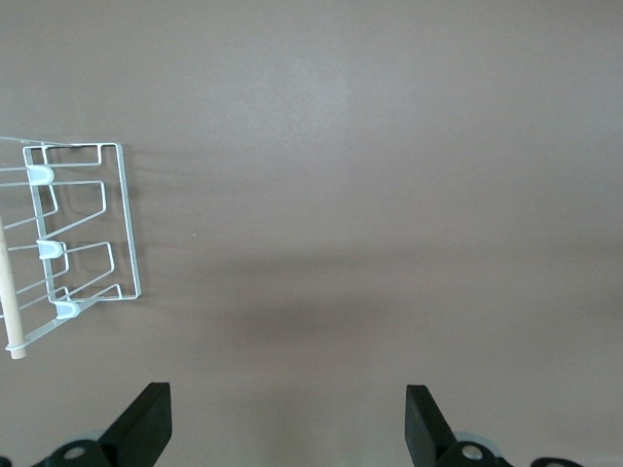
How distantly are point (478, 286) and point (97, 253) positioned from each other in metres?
0.57

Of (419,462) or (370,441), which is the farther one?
(370,441)

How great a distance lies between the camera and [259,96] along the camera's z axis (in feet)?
1.80

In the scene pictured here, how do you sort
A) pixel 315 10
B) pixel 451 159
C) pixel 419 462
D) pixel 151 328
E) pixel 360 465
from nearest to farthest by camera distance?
pixel 419 462
pixel 315 10
pixel 451 159
pixel 151 328
pixel 360 465

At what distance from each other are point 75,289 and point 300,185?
373mm

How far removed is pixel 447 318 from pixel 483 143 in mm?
266

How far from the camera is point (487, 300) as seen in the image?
0.61 m

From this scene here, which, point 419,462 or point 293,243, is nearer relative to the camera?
point 419,462

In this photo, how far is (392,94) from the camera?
0.55 metres

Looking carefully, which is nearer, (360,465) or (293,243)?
(293,243)

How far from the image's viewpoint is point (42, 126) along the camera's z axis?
555mm

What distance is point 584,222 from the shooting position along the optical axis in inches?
23.00

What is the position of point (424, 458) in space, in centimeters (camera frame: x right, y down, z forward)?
(3.6, 7.1, 12.4)

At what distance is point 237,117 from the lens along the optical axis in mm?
554

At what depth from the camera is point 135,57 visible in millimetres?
539

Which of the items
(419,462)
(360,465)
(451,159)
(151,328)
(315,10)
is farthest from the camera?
(360,465)

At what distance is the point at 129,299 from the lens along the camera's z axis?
60.3 centimetres

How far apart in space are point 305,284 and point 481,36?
0.42 meters

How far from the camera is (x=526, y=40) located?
53.6 centimetres

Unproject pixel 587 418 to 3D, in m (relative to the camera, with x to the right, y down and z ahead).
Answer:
(0.458, 0.306, 0.646)

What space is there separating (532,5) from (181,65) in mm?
476

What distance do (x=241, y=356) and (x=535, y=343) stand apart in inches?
18.31

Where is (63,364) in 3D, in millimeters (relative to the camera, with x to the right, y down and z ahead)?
(-392, 207, 624)
